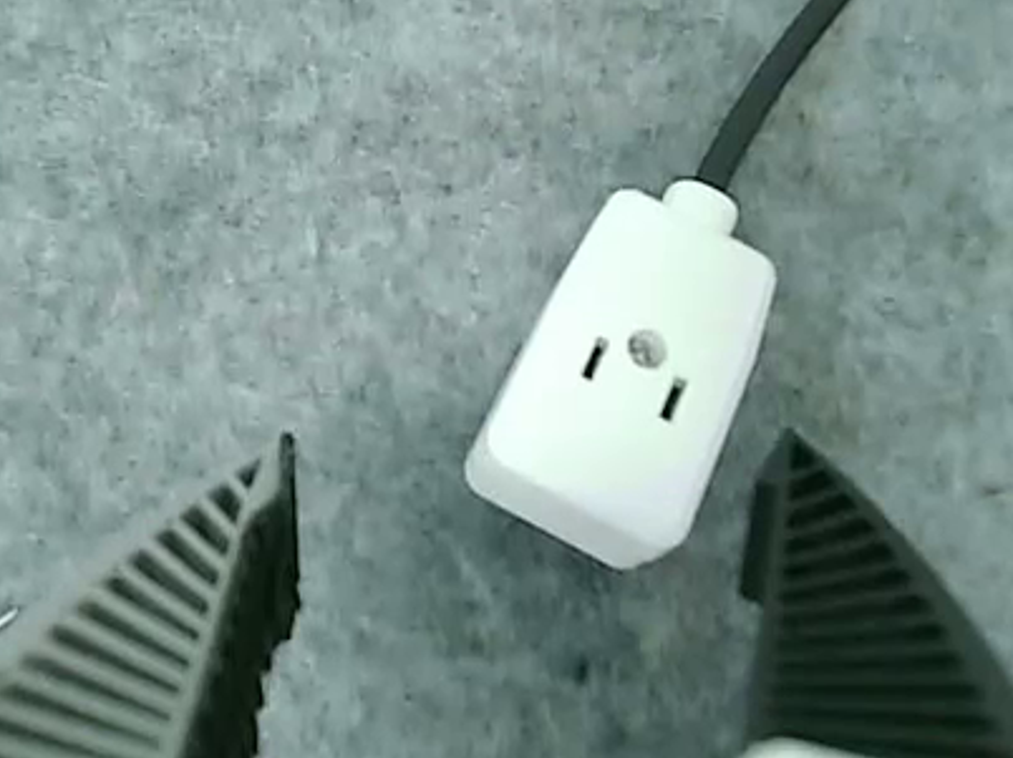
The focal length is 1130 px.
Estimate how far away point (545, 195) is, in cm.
18.5
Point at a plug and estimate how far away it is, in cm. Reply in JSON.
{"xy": [603, 434], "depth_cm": 15.1}
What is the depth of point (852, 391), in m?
0.179
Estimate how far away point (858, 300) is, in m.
0.183
